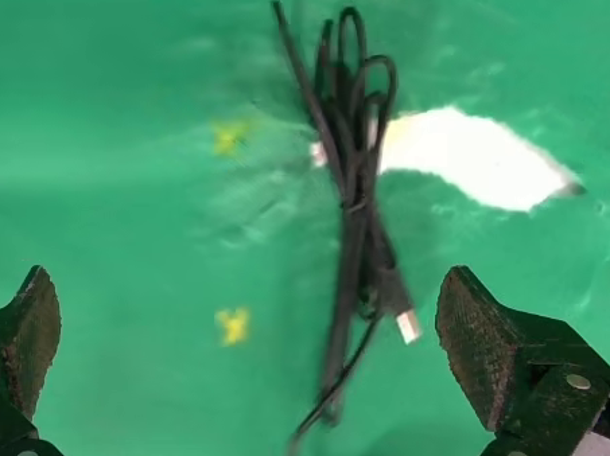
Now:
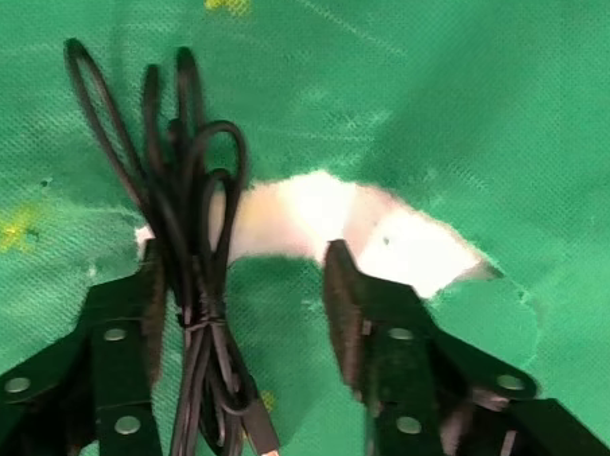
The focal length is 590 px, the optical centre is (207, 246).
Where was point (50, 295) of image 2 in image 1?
[244, 191]
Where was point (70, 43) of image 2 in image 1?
[276, 3]
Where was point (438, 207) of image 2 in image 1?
[537, 137]
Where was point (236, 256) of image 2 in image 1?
[384, 168]
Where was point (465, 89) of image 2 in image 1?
[560, 49]
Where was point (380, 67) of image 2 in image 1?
[498, 31]
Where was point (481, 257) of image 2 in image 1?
[569, 178]
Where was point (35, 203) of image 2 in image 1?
[246, 117]
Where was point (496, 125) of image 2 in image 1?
[582, 78]
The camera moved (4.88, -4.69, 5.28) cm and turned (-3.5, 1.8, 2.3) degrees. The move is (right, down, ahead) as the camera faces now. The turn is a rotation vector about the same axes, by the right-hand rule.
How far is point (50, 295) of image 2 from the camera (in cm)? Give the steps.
In image 1: (244, 191)
Lens distortion: small
Without the rotation = (244, 191) rotated by (3.5, -1.8, -2.3) degrees = (223, 153)
Disparity in x = 223 - 50 = 173 px
Pixels from centre = 223 - 207 = 16 px
Depth = (focal length × move right - pixels from centre × move ahead) / disparity = (590 × 4.88 - 16 × 5.28) / 173 = (2879.2 - 84.48) / 173 = 2794.72 / 173 = 16.2 cm
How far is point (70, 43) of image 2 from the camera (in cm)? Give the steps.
In image 1: (276, 3)
Lens distortion: small
Without the rotation = (276, 3) rotated by (3.5, -1.8, -2.3) degrees = (248, -42)
Disparity in x = 248 - 70 = 178 px
Pixels from centre = 248 - 207 = 41 px
Depth = (focal length × move right - pixels from centre × move ahead) / disparity = (590 × 4.88 - 41 × 5.28) / 178 = (2879.2 - 216.48) / 178 = 2662.72 / 178 = 15.0 cm
